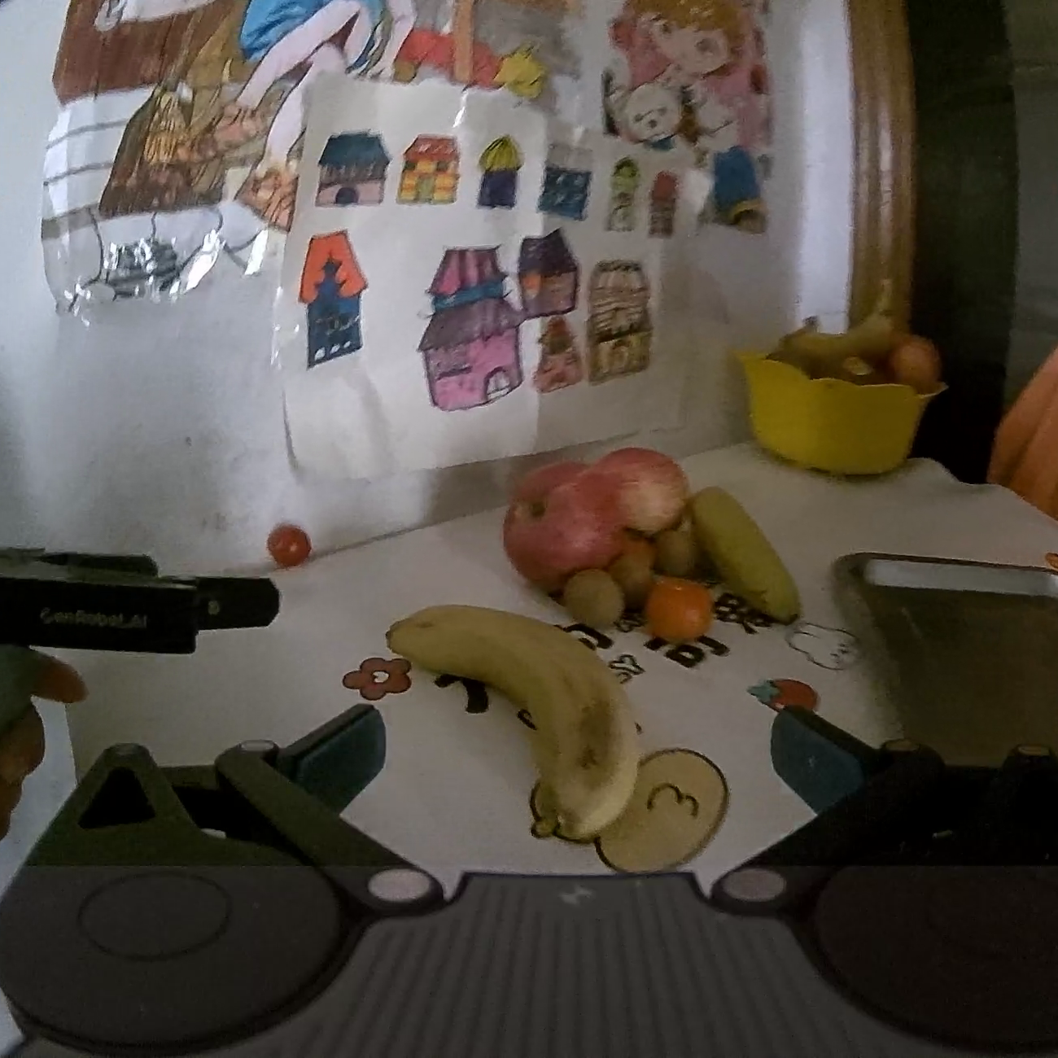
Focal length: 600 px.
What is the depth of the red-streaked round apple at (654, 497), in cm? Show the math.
True size ≈ 5.6 cm
Edge pixels: (626, 448), (671, 526)
Size in the image = √((671 − 626)² + (526 − 448)²) = 90 px
Depth = focal length × true size ÷ size in the image = 600 × 5.6 ÷ 90 = 37.3 cm
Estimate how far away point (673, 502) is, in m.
0.35
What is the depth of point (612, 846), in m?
0.18
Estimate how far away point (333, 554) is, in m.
0.37
